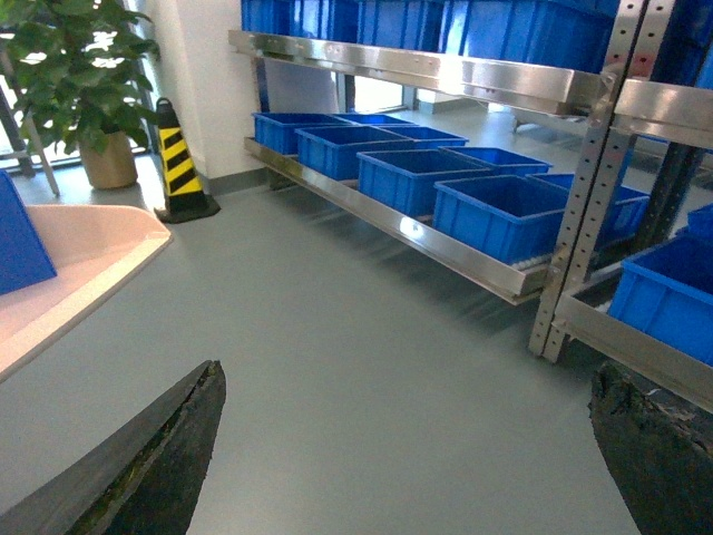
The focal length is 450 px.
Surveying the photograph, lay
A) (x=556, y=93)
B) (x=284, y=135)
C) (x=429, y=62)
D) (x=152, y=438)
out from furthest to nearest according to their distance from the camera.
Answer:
1. (x=284, y=135)
2. (x=429, y=62)
3. (x=556, y=93)
4. (x=152, y=438)

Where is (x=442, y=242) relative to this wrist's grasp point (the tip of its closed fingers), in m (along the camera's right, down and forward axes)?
(0.258, -0.138, 1.435)

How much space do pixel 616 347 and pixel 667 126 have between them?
545mm

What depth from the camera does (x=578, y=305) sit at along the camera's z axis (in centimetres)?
120.7

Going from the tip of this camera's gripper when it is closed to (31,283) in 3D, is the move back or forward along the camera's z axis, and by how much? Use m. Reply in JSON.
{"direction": "forward", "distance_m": 0.208}

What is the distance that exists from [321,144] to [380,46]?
60.9 centimetres

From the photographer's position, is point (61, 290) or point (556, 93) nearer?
point (61, 290)

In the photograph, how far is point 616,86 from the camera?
3.536 ft

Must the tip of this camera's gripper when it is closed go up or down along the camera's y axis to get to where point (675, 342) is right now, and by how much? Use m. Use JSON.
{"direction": "down", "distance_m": 0.137}

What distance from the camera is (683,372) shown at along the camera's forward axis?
3.411ft

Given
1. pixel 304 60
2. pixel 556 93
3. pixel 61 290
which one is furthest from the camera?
pixel 304 60

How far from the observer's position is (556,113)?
1.087 m

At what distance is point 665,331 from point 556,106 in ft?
1.996

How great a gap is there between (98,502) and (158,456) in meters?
0.012

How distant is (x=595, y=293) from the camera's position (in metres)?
1.305

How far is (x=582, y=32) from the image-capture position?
46.24 inches

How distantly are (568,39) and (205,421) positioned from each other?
1.367m

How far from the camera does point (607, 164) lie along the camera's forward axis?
45.65 inches

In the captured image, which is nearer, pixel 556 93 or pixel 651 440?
pixel 651 440

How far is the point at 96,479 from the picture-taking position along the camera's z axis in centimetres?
6.5

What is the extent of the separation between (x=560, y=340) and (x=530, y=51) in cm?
87.5

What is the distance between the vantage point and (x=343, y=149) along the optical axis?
1988mm

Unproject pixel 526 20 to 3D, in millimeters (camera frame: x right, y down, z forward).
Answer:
(401, -635, 1102)

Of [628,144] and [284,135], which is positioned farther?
[284,135]

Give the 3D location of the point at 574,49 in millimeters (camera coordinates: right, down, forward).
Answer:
(559, -606, 1186)

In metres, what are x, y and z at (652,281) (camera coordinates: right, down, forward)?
(0.689, 0.013, 1.064)

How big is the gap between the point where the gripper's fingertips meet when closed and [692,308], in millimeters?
1173
